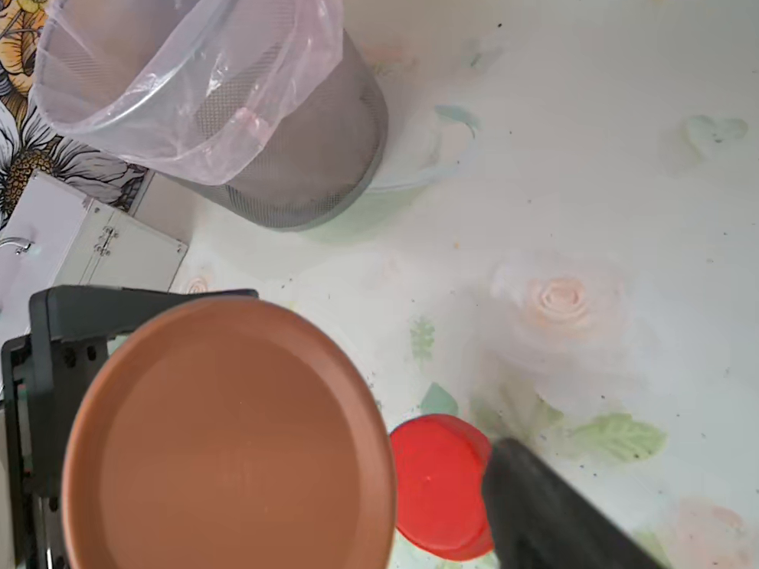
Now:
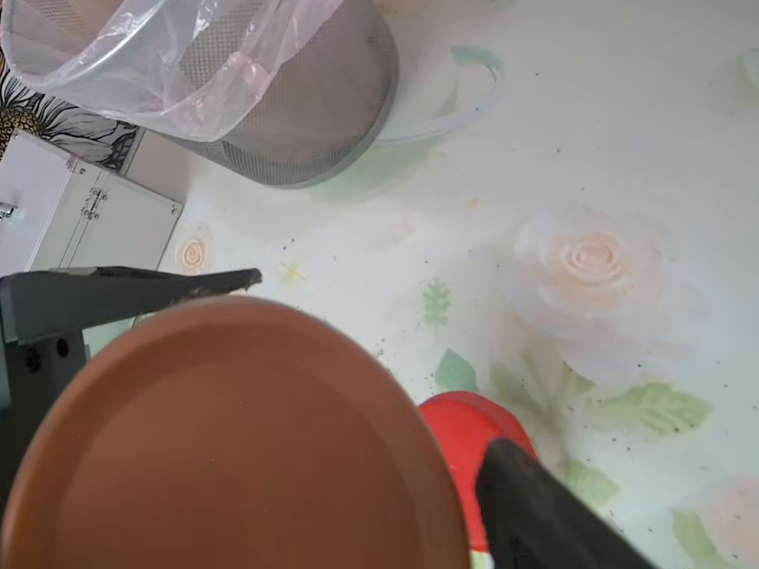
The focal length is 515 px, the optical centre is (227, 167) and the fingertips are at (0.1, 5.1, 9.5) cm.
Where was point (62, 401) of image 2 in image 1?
[103, 372]
